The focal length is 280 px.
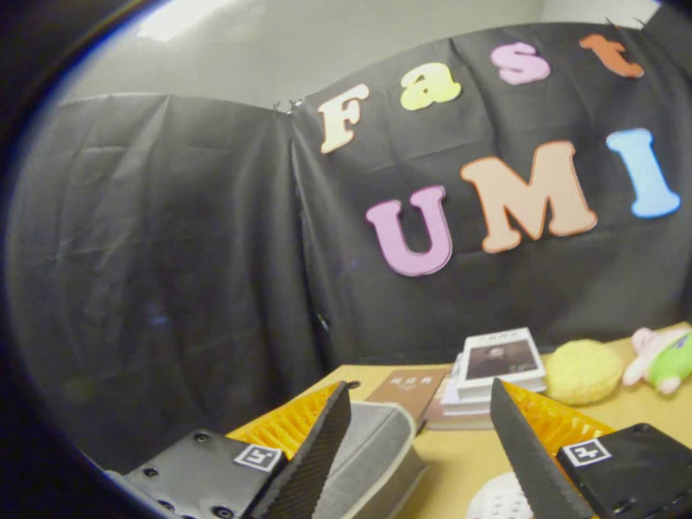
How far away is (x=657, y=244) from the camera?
1.301ft

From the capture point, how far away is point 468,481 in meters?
0.26

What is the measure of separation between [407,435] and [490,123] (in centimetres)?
89.3

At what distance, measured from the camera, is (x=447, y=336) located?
34.49 inches

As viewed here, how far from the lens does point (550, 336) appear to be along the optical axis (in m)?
0.64

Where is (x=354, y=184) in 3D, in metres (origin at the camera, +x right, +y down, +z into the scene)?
(0.021, -0.318, 1.030)

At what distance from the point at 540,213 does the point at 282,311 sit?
37.94 inches

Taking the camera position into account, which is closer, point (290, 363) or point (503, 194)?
point (503, 194)

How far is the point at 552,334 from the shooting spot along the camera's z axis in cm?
63.3

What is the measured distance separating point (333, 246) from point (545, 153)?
82.3cm

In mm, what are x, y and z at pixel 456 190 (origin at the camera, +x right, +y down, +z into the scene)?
(320, -243, 782)

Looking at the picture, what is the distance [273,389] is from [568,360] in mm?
959

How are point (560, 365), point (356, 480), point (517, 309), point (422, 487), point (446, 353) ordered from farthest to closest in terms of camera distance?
point (446, 353) > point (517, 309) > point (560, 365) > point (422, 487) > point (356, 480)

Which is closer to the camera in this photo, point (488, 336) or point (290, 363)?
point (488, 336)

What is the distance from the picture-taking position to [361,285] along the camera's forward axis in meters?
1.07

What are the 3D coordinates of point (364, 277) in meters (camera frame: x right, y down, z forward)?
(0.066, 0.075, 1.056)

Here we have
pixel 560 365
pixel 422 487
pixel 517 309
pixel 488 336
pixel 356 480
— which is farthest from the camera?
pixel 517 309

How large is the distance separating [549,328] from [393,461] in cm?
67.3

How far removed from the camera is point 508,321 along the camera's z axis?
2.400ft

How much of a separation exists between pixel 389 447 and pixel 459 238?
702 mm

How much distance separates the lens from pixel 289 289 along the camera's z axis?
1088 millimetres

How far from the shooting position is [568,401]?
12.35 inches

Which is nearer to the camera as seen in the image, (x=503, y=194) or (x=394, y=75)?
(x=503, y=194)
